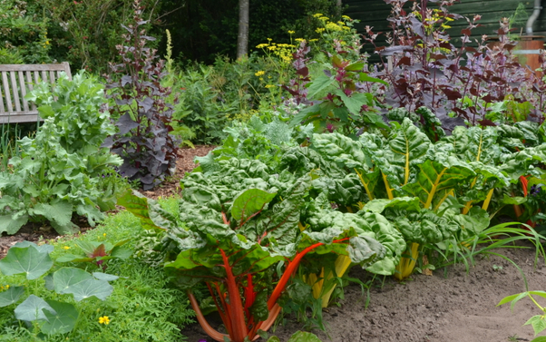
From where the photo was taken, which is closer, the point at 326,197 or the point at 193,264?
the point at 193,264

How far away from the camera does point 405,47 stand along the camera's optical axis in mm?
3707

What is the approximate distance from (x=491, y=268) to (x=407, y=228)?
79 cm

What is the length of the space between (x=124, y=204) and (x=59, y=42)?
7487mm

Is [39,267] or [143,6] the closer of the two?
[39,267]

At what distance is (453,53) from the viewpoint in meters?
4.06

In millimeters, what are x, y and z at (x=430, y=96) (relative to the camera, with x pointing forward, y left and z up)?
(3730, -1019, 481)

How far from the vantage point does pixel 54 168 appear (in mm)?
3530

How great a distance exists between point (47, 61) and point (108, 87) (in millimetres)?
3881

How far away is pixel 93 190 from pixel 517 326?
2.54 m

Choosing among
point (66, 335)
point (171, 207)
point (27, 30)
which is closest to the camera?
point (66, 335)

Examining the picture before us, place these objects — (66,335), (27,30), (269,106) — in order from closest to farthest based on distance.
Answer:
1. (66,335)
2. (269,106)
3. (27,30)

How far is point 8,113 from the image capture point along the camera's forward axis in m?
5.98

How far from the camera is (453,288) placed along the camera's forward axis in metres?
2.70

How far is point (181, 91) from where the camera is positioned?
662cm

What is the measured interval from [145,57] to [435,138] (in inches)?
107

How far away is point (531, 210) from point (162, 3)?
31.0 feet

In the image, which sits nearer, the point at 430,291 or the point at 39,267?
the point at 39,267

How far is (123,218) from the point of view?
2933 millimetres

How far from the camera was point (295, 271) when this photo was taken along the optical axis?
89.0 inches

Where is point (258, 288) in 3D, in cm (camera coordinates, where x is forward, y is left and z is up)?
(220, 5, -43)

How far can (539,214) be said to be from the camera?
301 cm

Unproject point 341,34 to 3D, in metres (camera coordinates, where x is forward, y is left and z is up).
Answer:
(9.83, -1.17, 2.32)
